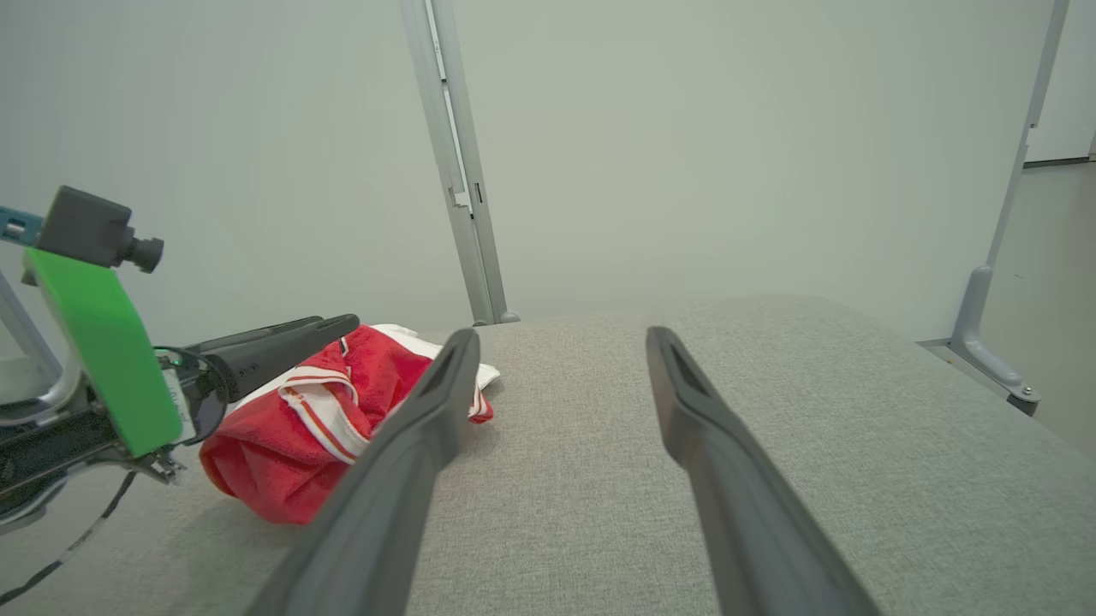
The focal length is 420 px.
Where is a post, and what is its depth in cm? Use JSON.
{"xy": [453, 172], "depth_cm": 75.5}
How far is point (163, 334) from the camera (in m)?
0.862
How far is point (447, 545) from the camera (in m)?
0.253
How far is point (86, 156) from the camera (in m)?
0.728
